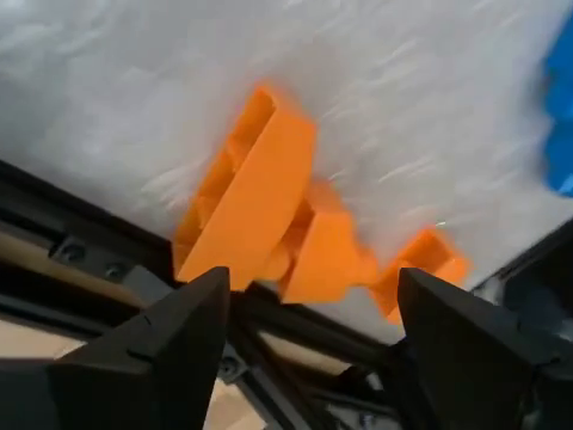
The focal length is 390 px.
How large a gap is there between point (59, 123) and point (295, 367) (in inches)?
9.33

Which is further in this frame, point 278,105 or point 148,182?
point 148,182

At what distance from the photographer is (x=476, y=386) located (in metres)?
0.071

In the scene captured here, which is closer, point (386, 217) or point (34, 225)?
point (34, 225)

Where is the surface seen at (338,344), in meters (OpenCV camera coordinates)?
(0.039, 0.100, 0.297)

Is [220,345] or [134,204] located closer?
[220,345]

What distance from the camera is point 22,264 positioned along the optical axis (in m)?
0.190

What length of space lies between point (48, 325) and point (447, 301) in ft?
0.652

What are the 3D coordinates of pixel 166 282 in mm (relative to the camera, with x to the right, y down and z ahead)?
(-61, 34, 193)

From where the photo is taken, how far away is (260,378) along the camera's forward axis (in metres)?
0.195

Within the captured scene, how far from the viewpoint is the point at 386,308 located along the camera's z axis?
0.864 ft

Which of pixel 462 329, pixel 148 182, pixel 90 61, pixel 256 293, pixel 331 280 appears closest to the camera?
pixel 462 329

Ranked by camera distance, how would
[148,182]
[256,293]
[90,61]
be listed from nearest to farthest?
1. [90,61]
2. [148,182]
3. [256,293]

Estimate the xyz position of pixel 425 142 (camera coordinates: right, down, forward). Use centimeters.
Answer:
(7.8, -4.0, 22.1)

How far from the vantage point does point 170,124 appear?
0.563 ft

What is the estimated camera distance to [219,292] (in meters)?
0.092

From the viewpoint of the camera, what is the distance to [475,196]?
261 mm

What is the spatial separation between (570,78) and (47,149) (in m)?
0.244

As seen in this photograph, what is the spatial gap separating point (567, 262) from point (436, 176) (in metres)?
0.166

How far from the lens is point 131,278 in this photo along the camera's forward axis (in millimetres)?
189

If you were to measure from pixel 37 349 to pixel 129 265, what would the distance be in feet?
0.302

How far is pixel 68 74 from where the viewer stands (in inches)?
5.80

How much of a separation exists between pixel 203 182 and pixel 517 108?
7.16 inches
